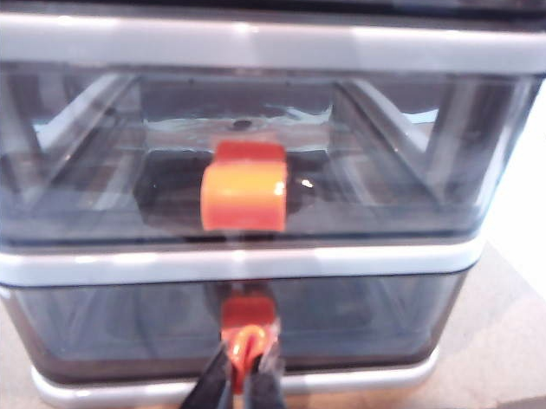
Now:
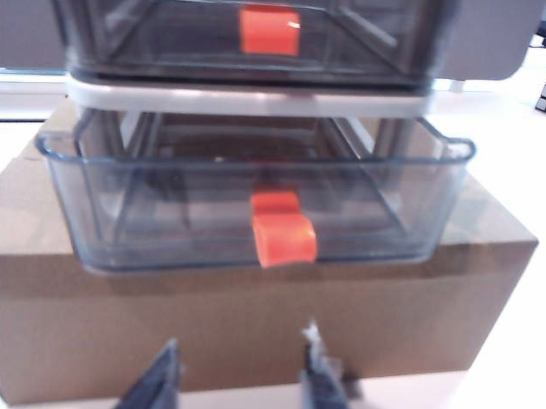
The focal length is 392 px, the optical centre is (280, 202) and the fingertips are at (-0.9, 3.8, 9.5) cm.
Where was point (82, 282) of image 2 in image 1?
out of view
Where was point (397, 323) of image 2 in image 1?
out of view
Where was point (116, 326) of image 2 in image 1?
out of view
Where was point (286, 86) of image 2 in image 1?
[275, 239]
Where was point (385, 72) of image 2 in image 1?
[412, 213]
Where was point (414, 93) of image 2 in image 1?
[454, 239]
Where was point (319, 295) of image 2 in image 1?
out of view
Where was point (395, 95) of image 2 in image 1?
[426, 244]
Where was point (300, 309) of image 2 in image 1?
out of view
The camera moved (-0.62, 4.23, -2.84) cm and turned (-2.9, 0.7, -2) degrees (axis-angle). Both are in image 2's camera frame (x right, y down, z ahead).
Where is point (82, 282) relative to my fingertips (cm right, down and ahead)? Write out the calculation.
Same point in image 1: out of view, so can't triangulate
Depth by eye ≈ 15.6 cm
Right of the camera = (x - centre x) · depth / focal length = (82 - 280) · 15.6 / 392 = -7.9 cm
Down from the camera = (y - centre y) · depth / focal length = (282 - 202) · 15.6 / 392 = 3.2 cm
Offset = (right, down, depth) - fingertips = (-7.9, 3.2, 15.6) - (-0.9, 3.8, 9.5) = (-7.0, -0.6, 6.1) cm
Is that point where the fingertips would close? no
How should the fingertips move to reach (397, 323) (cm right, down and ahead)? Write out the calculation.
Same point in image 1: out of view, so can't triangulate
Depth by eye ≈ 19.2 cm
Right of the camera = (x - centre x) · depth / focal length = (397 - 280) · 19.2 / 392 = 5.7 cm
Down from the camera = (y - centre y) · depth / focal length = (323 - 202) · 19.2 / 392 = 5.9 cm
Offset = (right, down, depth) - fingertips = (5.7, 5.9, 19.2) - (-0.9, 3.8, 9.5) = (6.6, 2.1, 9.7) cm
Is that point where the fingertips would close? no
